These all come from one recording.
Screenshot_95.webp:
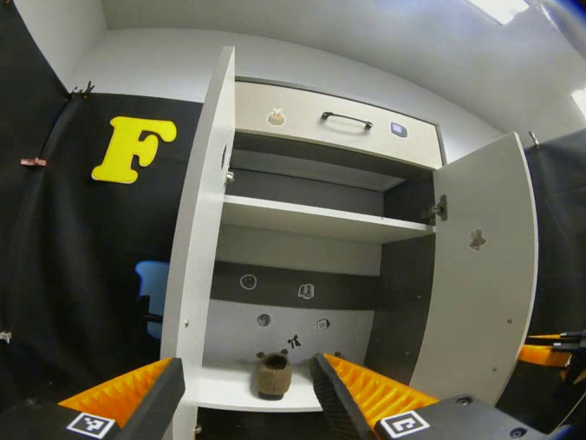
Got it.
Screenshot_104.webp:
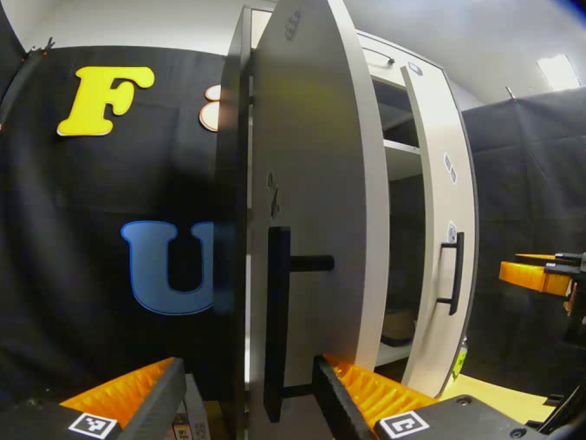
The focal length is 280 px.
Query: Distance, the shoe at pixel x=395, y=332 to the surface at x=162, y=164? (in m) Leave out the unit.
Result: 0.761
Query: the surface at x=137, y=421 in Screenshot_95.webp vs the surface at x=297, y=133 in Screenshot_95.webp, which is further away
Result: surface at x=297, y=133 in Screenshot_95.webp
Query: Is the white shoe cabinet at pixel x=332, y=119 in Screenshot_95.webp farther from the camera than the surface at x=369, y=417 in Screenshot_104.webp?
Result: Yes
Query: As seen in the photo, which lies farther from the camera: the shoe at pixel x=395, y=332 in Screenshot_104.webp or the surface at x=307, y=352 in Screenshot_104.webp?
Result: shoe at pixel x=395, y=332 in Screenshot_104.webp
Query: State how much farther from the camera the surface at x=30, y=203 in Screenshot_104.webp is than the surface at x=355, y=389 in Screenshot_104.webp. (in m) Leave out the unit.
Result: 0.383
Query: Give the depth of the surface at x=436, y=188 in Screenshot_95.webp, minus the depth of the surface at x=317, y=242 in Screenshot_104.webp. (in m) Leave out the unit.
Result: 0.391
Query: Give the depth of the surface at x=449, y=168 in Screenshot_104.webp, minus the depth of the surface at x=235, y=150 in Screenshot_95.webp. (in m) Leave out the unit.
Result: -0.105
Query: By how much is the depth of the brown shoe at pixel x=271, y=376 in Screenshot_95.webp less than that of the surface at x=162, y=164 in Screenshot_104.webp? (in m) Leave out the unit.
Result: 0.217
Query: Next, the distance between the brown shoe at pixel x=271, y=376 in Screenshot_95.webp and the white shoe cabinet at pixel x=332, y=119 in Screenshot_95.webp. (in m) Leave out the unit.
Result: 0.628
